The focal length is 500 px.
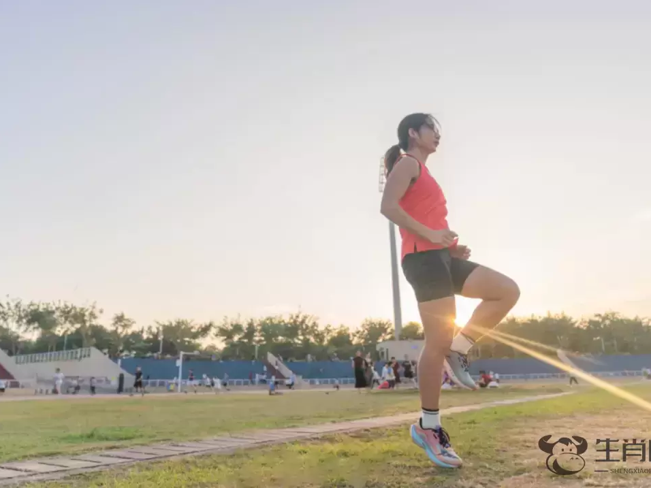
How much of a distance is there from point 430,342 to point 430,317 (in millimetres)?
176

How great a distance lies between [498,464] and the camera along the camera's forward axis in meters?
2.77

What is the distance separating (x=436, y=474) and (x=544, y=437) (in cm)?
87

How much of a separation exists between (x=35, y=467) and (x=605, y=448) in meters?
3.60

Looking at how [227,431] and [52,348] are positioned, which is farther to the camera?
[52,348]

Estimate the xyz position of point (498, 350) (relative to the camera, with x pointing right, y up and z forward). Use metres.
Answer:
(25.29, -15.51, 73.76)

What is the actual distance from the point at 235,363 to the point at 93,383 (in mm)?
20928

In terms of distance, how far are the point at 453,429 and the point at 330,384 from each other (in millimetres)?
43468

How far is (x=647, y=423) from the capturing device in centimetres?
476

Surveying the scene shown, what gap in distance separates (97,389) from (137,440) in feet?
98.4

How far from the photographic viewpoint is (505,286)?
3.06m

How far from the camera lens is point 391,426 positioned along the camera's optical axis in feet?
16.7

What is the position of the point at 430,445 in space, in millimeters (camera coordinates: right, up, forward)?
(590, -1137, 2848)

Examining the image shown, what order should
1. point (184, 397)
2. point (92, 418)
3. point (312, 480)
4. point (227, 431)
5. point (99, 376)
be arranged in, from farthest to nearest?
1. point (99, 376)
2. point (184, 397)
3. point (92, 418)
4. point (227, 431)
5. point (312, 480)

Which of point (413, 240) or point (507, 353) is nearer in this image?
point (413, 240)

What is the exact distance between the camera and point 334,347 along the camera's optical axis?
2842 inches

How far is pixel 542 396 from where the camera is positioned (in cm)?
1344

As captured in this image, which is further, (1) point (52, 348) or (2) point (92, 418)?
(1) point (52, 348)

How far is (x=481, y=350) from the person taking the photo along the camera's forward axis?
68731mm

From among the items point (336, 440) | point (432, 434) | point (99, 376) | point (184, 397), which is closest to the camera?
point (432, 434)

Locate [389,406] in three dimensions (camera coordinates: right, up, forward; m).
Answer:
(1.18, -3.01, 9.34)

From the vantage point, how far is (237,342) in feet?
232

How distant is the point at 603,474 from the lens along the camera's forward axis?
247 cm
